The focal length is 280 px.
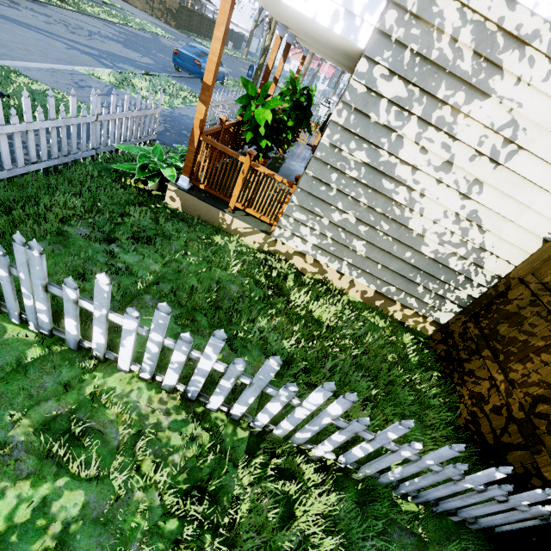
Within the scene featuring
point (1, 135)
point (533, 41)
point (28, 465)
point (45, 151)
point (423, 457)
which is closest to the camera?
point (28, 465)

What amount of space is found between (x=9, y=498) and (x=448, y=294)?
569 centimetres

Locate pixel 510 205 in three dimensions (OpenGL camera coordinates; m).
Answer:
(3.27, 0.97, -3.83)

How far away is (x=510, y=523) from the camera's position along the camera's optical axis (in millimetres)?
2785

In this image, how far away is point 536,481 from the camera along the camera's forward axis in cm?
284

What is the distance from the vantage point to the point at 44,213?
3693 mm

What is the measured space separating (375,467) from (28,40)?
1416cm

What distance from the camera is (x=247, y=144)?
6.21m

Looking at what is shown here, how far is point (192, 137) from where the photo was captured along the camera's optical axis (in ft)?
14.3

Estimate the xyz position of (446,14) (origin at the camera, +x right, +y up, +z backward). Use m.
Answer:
(1.83, 2.80, -2.95)

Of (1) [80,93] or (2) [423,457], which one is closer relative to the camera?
(2) [423,457]

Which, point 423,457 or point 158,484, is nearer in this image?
point 158,484

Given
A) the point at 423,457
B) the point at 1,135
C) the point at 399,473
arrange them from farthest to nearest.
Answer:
the point at 1,135, the point at 399,473, the point at 423,457

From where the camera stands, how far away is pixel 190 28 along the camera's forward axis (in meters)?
32.5

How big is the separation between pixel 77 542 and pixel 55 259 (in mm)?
2694

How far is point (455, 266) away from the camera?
4.47 m

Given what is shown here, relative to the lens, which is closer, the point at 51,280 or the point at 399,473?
the point at 399,473

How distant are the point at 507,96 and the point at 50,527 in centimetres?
574

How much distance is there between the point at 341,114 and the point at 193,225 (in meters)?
2.87

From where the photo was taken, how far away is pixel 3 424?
202 centimetres

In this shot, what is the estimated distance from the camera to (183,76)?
46.8 feet

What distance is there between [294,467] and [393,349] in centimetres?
246

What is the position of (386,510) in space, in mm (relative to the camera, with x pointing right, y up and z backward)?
(1014, -2151, -2525)
